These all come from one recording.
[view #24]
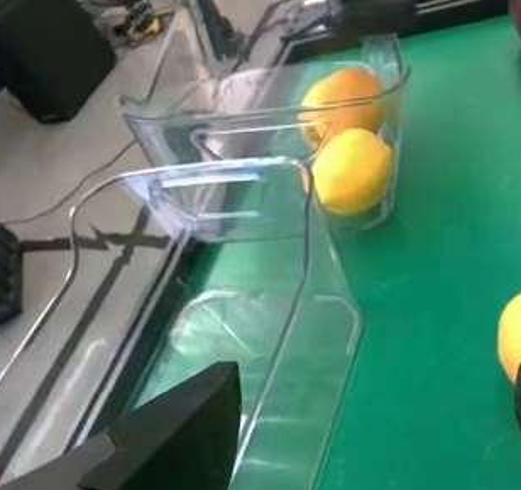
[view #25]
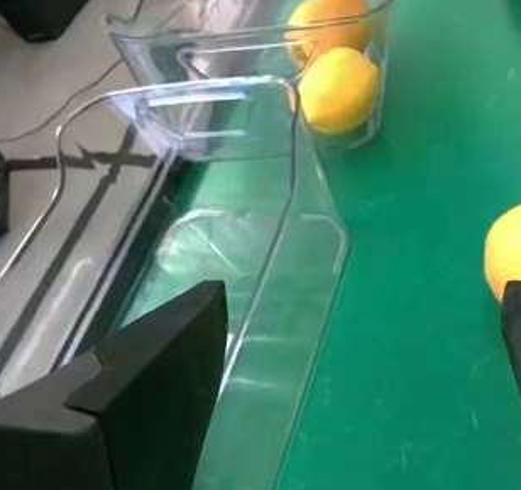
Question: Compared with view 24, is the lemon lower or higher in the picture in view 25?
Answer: Higher

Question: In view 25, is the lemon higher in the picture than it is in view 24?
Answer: Yes

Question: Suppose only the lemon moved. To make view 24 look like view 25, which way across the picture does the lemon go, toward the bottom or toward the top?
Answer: Toward the top

